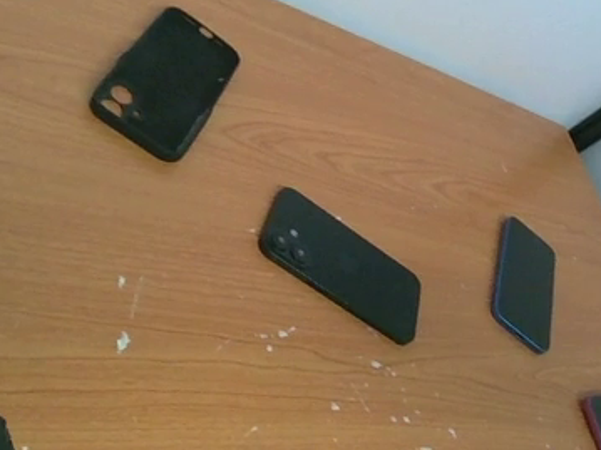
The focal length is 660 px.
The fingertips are 0.26 m off the tabletop.
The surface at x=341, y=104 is 0.00 m above the tabletop.
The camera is 0.34 m above the tabletop.
